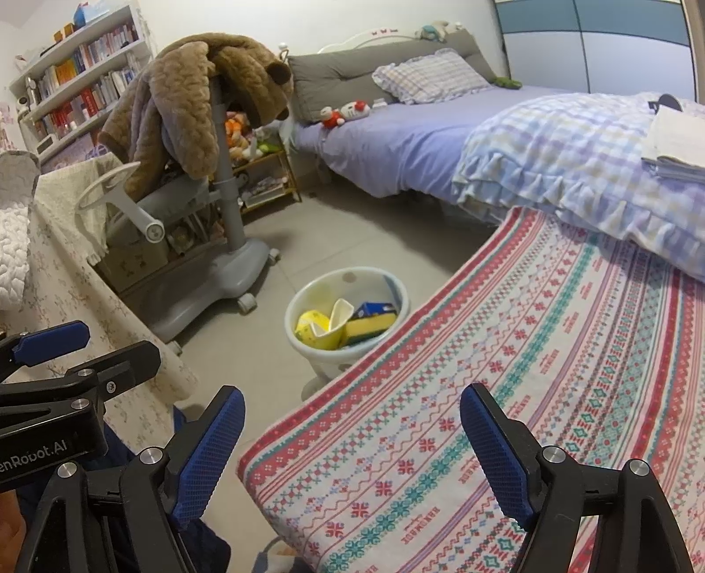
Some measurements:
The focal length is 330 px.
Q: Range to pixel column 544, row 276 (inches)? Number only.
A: 15.8
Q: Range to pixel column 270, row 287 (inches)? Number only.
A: 45.0
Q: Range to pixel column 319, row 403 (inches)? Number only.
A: 13.2
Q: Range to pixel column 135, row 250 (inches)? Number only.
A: 55.4
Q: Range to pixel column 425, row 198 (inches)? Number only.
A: 53.7
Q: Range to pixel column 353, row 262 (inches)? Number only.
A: 45.2
